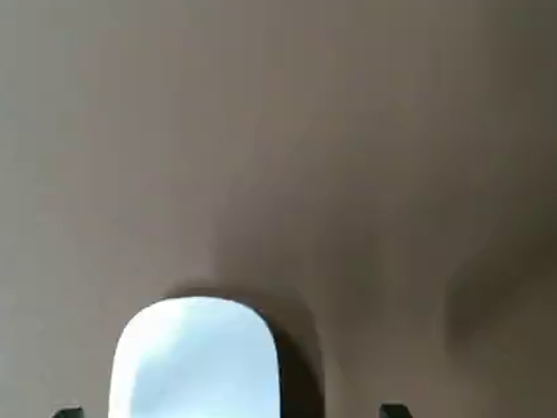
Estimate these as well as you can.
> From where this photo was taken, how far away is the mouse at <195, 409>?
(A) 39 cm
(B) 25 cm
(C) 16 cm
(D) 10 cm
C
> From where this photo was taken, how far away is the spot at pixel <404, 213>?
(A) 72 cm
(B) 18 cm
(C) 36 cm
B
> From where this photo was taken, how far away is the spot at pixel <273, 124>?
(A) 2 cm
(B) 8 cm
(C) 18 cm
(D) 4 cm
C
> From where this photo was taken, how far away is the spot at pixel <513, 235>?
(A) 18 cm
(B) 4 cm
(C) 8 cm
A
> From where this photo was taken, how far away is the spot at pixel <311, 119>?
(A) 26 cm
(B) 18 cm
B
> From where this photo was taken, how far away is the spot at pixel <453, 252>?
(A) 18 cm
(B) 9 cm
A
